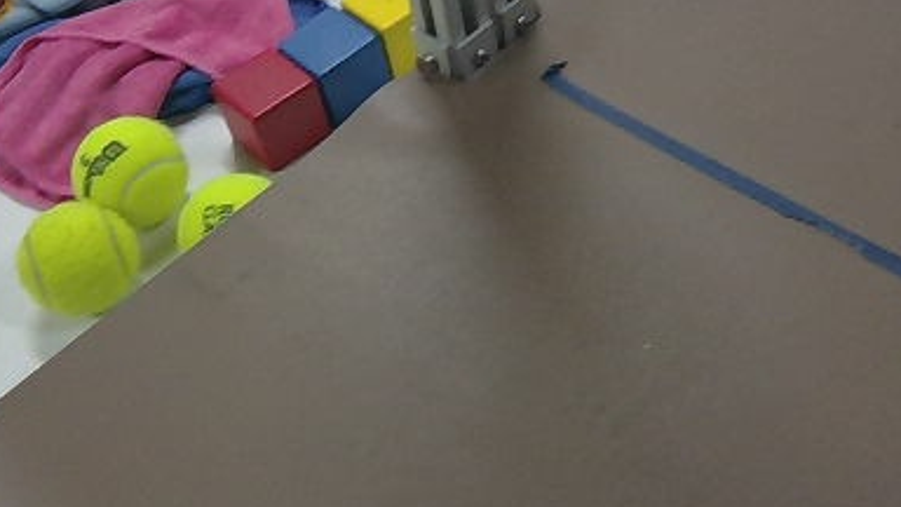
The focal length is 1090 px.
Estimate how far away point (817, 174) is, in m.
0.497
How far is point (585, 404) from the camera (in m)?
0.433
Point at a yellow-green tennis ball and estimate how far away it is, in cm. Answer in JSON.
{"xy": [76, 257], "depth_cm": 58.8}
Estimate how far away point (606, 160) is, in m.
0.518
